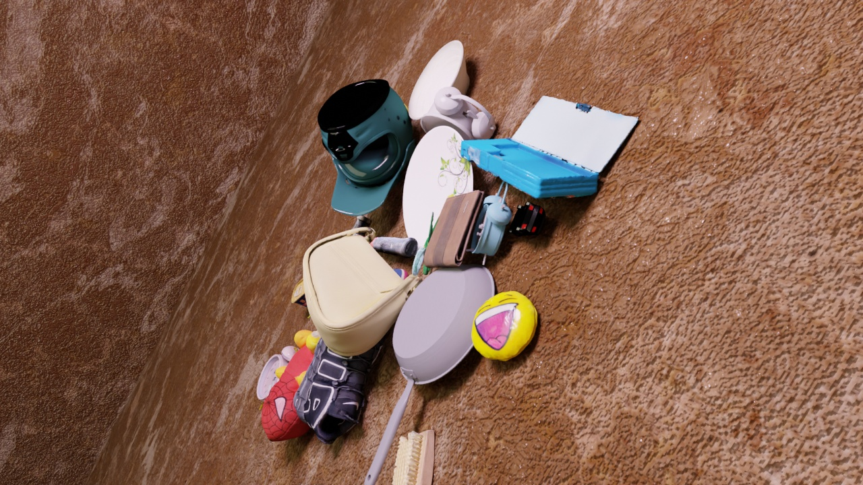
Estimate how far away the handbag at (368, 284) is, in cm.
103.8
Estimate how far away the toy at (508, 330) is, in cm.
79.0
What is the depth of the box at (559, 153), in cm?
87.1
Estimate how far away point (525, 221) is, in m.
0.83
